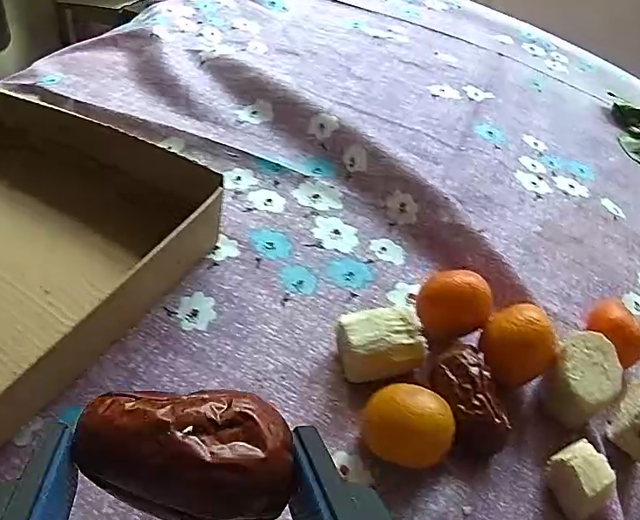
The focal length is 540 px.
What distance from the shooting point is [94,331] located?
0.186 metres

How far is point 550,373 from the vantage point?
0.211m

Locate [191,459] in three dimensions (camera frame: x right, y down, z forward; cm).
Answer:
(-2.4, 3.8, 9.5)

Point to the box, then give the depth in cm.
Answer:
(184, 229), 21.6 cm

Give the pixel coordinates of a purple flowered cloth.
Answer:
[402,150]

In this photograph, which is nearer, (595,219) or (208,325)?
(208,325)

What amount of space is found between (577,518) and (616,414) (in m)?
0.057

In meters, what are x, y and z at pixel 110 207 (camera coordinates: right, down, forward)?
(-0.109, -0.029, 0.265)

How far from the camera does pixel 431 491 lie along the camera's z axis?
186 millimetres

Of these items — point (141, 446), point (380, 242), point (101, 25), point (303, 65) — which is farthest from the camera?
point (101, 25)

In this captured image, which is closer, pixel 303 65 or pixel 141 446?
pixel 141 446

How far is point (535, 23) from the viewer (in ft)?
3.673

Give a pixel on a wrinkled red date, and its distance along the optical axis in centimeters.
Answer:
[184,457], 9.6 centimeters

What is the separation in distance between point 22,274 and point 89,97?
173 millimetres

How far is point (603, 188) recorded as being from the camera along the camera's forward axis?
36.1 centimetres

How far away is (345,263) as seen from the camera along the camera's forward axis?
10.47 inches

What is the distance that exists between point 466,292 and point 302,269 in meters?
0.081

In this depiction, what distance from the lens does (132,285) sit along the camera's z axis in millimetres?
196

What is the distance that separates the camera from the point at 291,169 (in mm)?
316

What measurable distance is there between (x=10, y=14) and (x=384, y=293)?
187.2cm
